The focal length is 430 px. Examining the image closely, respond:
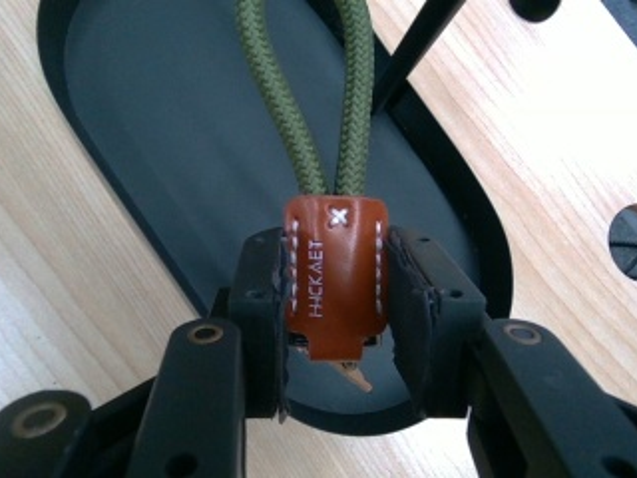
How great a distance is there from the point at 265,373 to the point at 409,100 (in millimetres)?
195

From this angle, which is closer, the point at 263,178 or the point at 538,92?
the point at 263,178

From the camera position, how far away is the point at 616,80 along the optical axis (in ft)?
0.932

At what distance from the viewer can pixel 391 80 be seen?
21.6cm

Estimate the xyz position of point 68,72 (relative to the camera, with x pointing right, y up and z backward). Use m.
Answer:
(-0.136, 0.090, -0.227)

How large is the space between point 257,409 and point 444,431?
20.0 centimetres

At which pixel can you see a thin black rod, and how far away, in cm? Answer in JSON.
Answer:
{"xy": [417, 48], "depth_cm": 18.9}

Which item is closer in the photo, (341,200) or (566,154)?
(341,200)

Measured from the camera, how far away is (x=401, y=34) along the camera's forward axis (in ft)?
0.861

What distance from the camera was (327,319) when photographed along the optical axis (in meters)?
0.086

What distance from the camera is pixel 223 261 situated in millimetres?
230

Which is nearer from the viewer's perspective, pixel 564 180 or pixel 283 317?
pixel 283 317

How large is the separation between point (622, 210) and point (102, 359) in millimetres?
321

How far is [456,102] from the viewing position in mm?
265

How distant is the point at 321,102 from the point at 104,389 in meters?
0.194

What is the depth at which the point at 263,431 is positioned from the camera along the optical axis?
224mm

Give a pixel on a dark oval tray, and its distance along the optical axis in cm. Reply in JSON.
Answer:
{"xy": [158, 120], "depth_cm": 23.3}

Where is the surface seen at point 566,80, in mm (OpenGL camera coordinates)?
(156, 100, -278)

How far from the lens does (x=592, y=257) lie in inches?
10.56
